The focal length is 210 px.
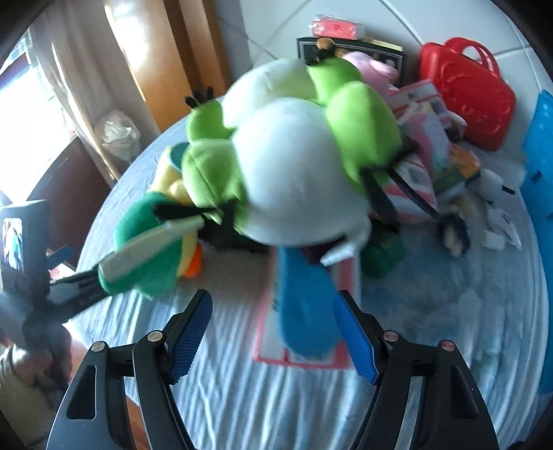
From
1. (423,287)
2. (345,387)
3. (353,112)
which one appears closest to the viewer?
(353,112)

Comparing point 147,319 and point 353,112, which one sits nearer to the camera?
point 353,112

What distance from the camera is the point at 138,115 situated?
94.1cm

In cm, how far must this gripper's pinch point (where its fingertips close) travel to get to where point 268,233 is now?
3.8

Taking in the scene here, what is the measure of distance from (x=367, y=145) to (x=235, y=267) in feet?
0.739

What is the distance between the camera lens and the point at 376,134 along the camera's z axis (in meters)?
0.091

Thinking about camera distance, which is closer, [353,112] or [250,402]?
[353,112]

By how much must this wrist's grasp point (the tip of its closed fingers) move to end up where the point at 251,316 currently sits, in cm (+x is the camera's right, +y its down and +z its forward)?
(-2.7, 6.0, 11.1)

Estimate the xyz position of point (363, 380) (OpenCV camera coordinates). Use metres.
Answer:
(0.101, 0.163, 0.182)

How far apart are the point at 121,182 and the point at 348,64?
572mm

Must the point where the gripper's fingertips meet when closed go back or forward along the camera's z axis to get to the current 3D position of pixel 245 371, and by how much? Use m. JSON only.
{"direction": "forward", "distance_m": 0.080}

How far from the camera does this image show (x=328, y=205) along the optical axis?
0.398 feet

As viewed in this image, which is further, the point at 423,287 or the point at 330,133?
the point at 423,287

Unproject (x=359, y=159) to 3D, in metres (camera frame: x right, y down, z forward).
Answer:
(0.046, -0.040, 0.102)

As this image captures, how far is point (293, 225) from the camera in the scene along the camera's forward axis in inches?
5.11

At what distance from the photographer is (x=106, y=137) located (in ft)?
2.766

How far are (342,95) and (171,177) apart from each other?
0.677ft

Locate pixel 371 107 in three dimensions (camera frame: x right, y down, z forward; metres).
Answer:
(0.049, -0.063, 0.085)

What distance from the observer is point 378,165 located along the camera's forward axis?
99mm

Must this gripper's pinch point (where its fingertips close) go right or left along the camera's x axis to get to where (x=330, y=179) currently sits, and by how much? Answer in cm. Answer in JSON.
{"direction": "right", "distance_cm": 3.1}

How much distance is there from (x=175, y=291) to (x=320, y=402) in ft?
0.766

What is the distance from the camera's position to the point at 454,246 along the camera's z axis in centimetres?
20.5

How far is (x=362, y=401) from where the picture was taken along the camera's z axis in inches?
6.60

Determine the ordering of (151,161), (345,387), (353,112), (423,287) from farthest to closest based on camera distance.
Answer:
1. (151,161)
2. (423,287)
3. (345,387)
4. (353,112)

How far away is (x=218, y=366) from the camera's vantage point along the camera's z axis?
0.709 feet

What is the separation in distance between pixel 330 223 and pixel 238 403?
0.223 meters

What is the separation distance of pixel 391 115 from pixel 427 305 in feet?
0.792
